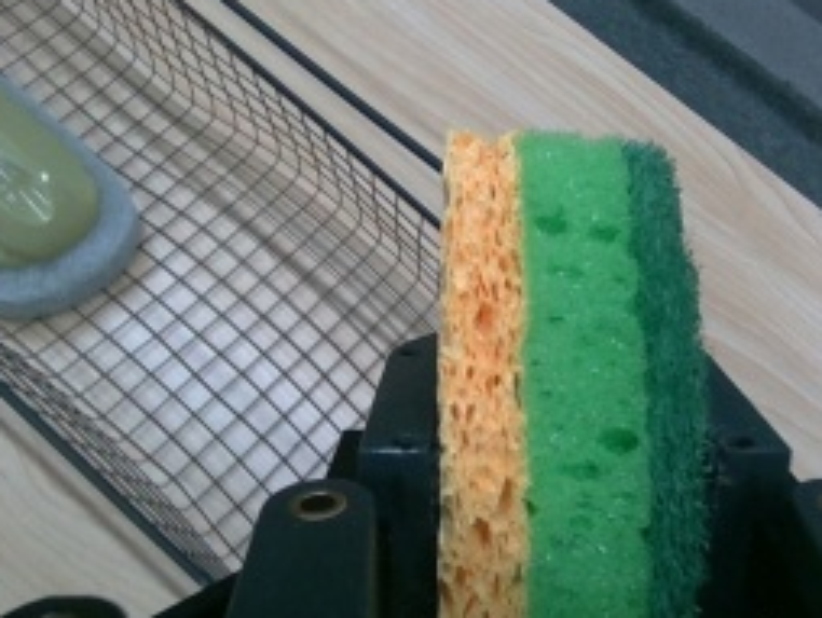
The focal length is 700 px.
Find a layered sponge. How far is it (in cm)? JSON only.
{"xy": [567, 341], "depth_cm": 7.4}
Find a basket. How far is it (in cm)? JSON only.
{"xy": [192, 386], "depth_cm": 29.9}
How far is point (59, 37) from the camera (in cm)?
34.8
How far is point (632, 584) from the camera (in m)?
0.069
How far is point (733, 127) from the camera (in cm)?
119.0
